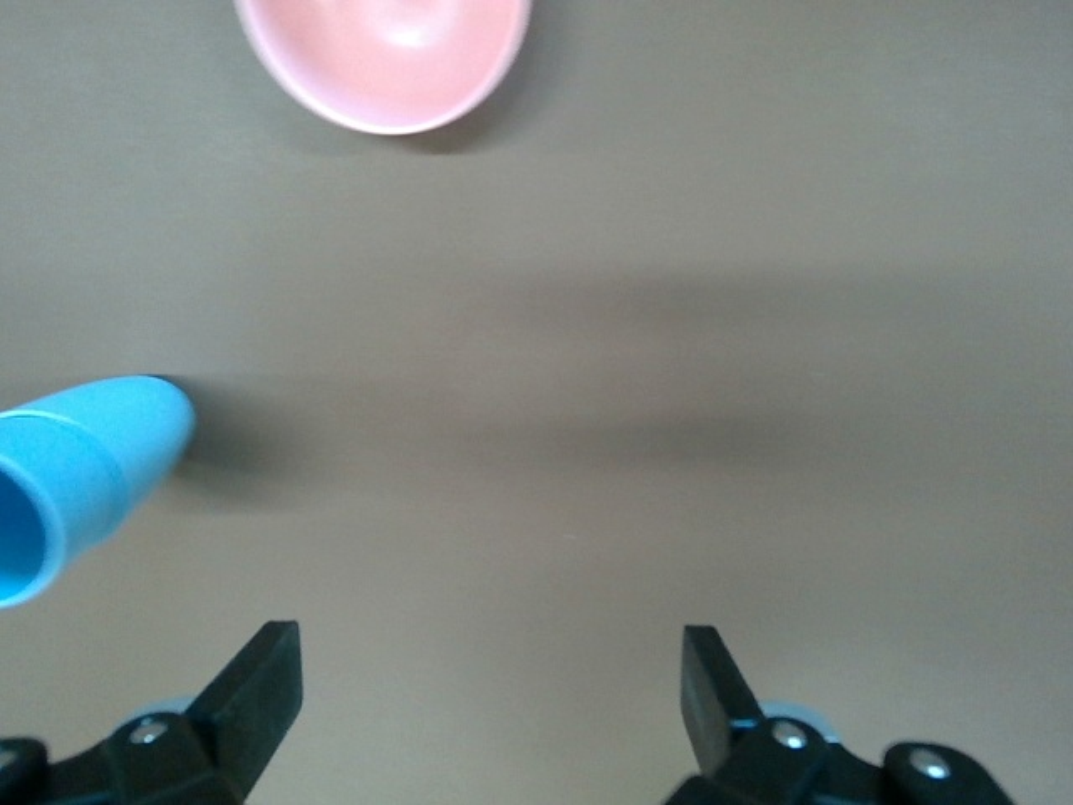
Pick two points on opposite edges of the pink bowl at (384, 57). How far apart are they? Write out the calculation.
Actual span: about 11.9 cm
Edges: (265, 67), (510, 67)
Apparent span = 510 - 265 = 245 px
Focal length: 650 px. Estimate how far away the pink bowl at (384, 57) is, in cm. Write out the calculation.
Depth = focal length * actual span / apparent span = 650 * 11.9 / 245 = 31.6 cm
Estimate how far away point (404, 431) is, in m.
0.43
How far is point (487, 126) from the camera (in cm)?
37.2
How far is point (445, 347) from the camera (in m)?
0.41
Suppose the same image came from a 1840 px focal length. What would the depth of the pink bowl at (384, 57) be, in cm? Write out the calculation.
Depth = focal length * actual span / apparent span = 1840 * 11.9 / 245 = 89.4 cm
